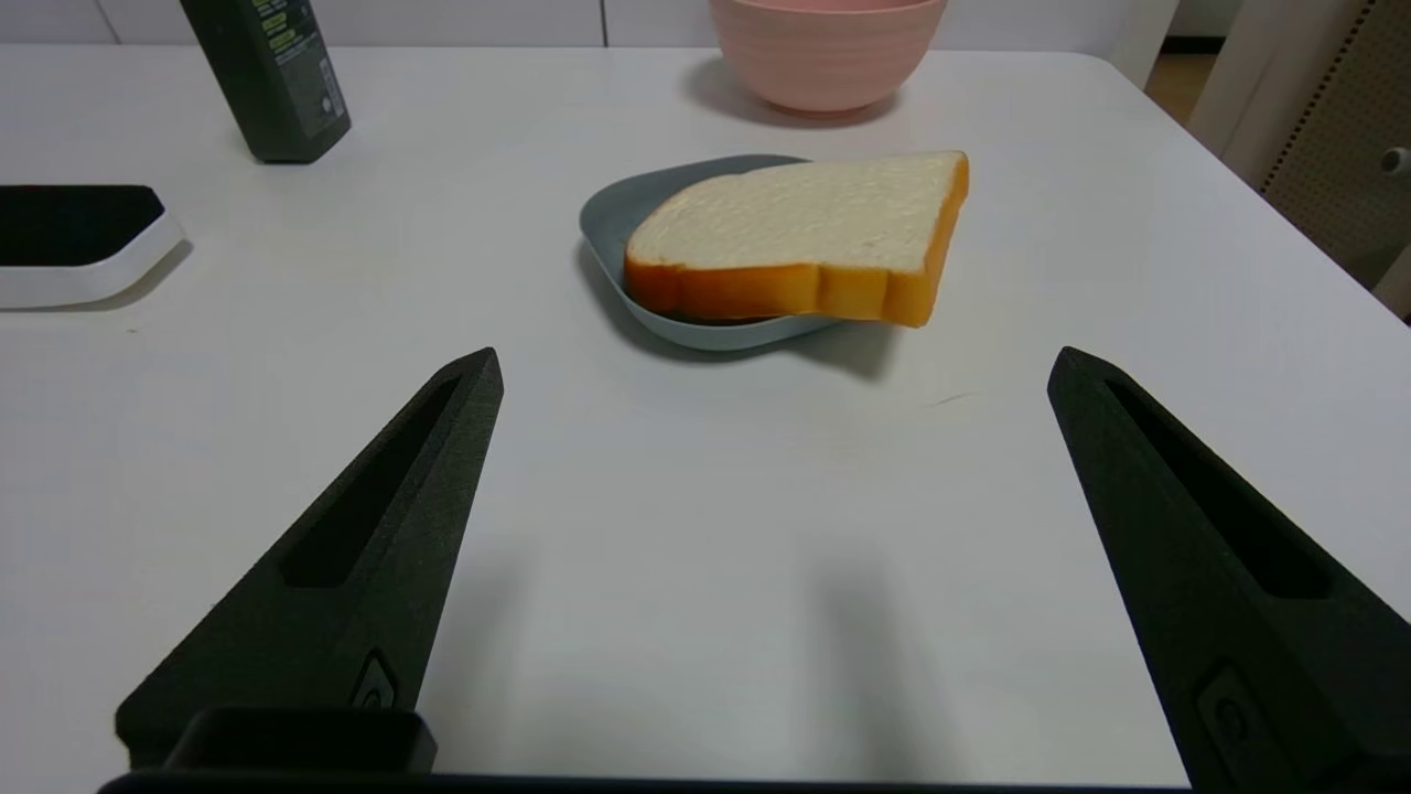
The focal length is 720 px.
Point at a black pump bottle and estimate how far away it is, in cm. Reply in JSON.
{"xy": [269, 77], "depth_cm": 38.1}
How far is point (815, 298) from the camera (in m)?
0.257
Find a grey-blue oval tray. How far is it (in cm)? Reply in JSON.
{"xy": [616, 208], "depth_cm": 33.4}
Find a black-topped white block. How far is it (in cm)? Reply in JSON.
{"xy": [77, 236], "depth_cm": 30.7}
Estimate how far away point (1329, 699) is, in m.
0.061
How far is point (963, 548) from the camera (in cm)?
22.1
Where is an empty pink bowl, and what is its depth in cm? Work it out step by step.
Position in the image: (827, 50)
Opposite edges: (724, 57), (923, 57)
Size in the image = 923 - 724 = 199 px
Actual size ≈ 12.1 cm
Depth = focal length * actual size / size in the image = 720 * 12.1 / 199 = 43.8 cm
